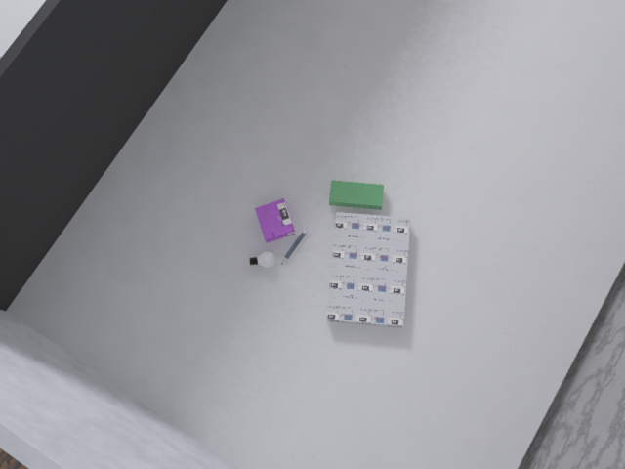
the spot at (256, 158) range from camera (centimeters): 140
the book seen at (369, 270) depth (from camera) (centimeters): 130
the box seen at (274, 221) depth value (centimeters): 133
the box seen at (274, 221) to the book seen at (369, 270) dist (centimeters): 22
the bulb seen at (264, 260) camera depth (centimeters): 131
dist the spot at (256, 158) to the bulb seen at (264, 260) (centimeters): 23
